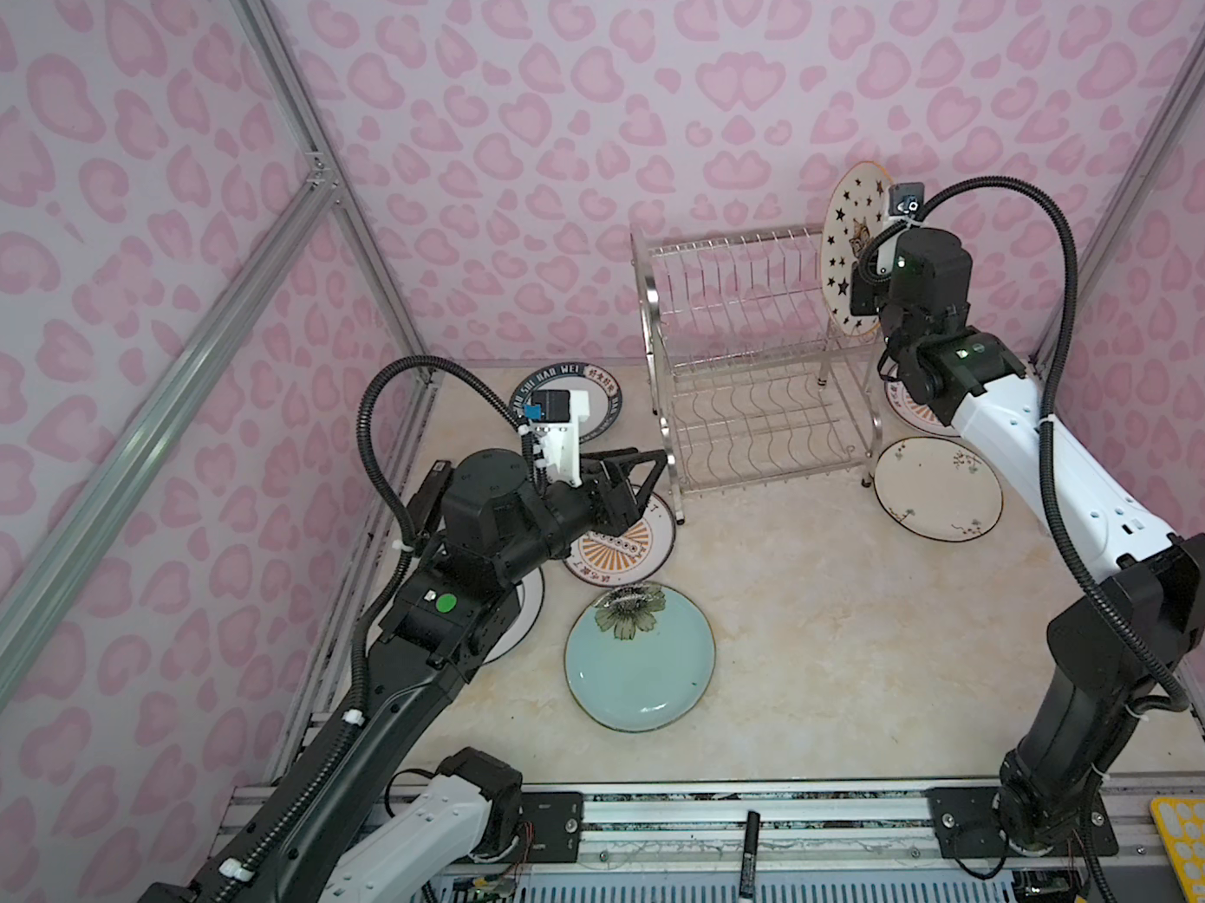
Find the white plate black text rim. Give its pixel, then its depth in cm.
(604, 393), 117.2 cm
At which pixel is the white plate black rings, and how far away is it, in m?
(531, 592), 0.931 m
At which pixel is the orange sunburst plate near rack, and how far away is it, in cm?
(599, 558), 96.7 cm
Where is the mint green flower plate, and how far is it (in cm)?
(638, 658), 85.9 cm
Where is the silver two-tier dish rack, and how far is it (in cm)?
(759, 376), 113.9 cm
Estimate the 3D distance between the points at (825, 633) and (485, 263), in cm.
80.4
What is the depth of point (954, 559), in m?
0.970
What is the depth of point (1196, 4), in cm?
81.0
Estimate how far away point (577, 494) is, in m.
0.602
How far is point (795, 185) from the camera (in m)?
0.989
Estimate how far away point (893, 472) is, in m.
1.065
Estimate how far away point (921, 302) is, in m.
0.598
